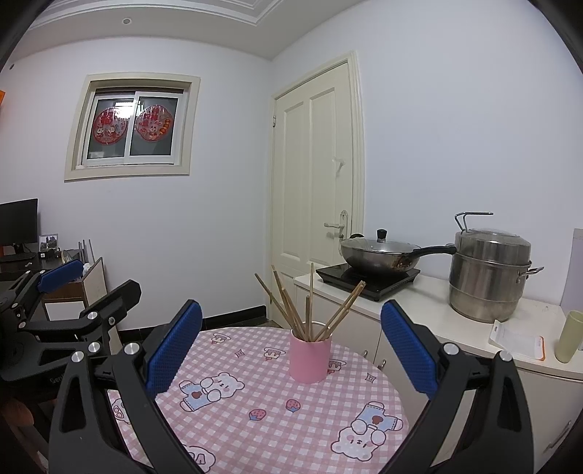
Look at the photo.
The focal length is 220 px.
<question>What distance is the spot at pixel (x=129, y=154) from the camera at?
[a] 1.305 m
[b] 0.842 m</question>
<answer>[a]</answer>
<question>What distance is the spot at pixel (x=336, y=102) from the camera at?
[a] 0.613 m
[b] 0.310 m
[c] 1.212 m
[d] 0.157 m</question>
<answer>[c]</answer>
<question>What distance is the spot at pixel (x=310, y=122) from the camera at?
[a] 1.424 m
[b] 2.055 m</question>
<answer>[a]</answer>
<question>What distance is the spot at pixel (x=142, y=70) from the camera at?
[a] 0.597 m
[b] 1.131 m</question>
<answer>[b]</answer>
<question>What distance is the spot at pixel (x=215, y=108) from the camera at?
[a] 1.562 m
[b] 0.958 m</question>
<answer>[a]</answer>
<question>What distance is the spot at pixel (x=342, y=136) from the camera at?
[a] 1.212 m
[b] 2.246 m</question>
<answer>[a]</answer>
